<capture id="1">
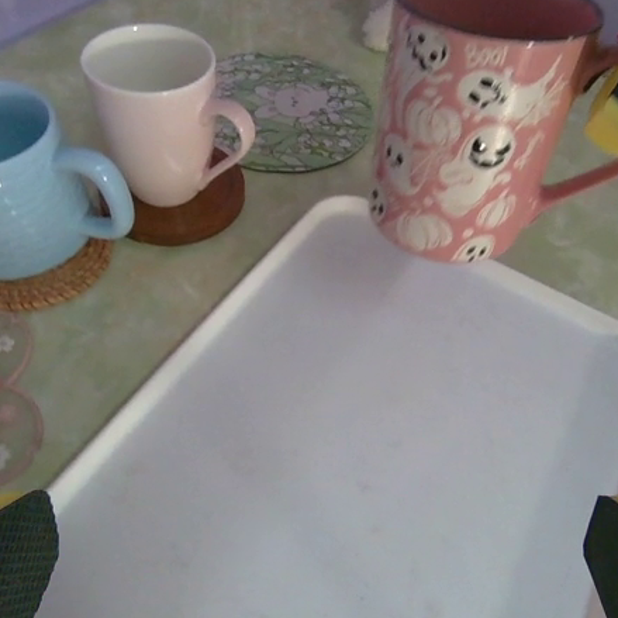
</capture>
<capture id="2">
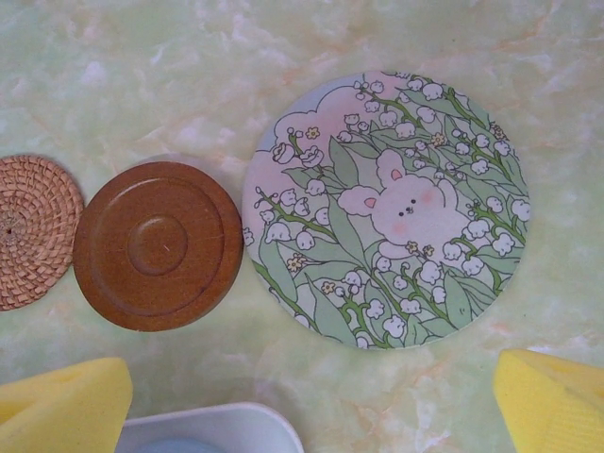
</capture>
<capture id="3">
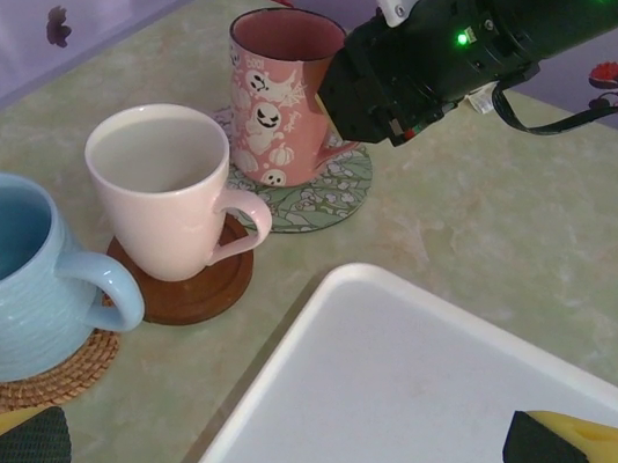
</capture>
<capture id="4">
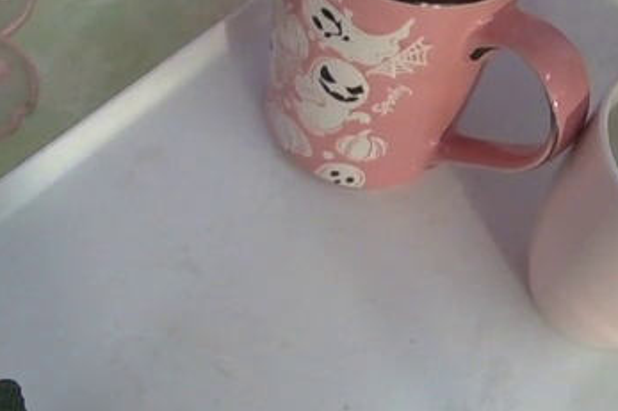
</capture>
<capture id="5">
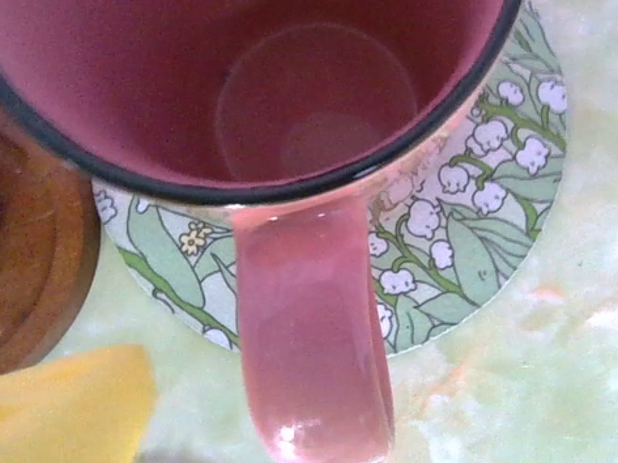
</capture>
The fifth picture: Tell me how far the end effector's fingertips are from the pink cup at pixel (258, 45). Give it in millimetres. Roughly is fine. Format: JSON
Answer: {"answer_mm": 133}
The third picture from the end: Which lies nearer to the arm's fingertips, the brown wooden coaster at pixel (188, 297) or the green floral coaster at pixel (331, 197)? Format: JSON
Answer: {"answer": "brown wooden coaster"}
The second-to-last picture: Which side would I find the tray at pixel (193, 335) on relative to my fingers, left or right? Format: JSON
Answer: {"answer": "left"}
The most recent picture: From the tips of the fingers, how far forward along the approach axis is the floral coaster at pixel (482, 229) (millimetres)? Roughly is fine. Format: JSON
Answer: {"answer_mm": 87}
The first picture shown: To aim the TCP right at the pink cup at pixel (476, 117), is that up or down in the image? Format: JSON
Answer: {"answer": "up"}
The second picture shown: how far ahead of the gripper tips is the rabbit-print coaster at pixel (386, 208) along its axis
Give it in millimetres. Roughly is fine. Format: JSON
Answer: {"answer_mm": 146}
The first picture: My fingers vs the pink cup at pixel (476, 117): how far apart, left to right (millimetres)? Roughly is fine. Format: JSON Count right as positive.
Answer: {"right_mm": 64}
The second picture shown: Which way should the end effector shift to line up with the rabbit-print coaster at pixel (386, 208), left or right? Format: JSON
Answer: {"answer": "right"}
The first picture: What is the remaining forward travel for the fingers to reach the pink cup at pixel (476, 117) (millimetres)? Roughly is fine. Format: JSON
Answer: {"answer_mm": 173}
